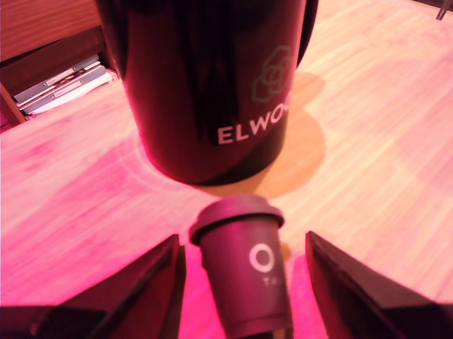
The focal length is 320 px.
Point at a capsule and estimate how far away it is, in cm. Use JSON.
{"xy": [244, 272], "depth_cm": 9.8}
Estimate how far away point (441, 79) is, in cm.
21.0
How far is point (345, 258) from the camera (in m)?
0.101
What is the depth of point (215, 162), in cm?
14.6
